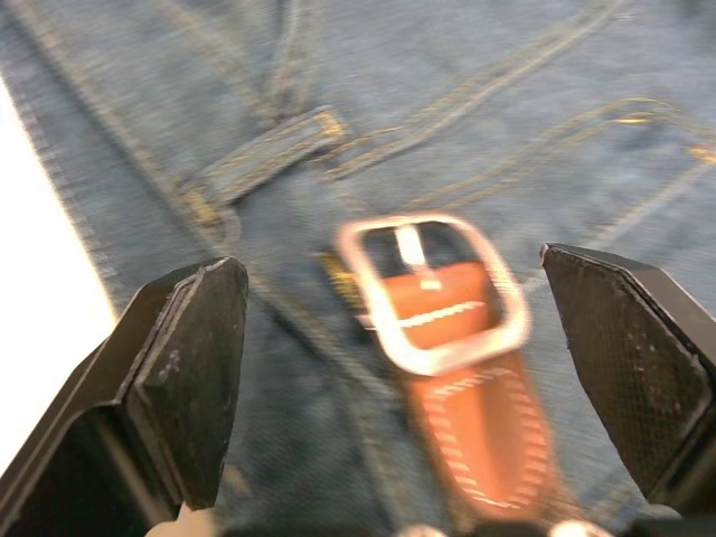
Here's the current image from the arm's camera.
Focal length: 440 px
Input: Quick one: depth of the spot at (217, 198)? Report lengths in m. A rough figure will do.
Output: 0.14
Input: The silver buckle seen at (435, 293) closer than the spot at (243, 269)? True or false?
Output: false
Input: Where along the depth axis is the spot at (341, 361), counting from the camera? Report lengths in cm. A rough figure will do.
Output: 12
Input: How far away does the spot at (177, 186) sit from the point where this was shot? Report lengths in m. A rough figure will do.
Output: 0.14
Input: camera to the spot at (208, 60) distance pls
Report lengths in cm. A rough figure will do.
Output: 16
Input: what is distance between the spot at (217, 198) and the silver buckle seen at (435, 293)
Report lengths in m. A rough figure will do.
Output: 0.07
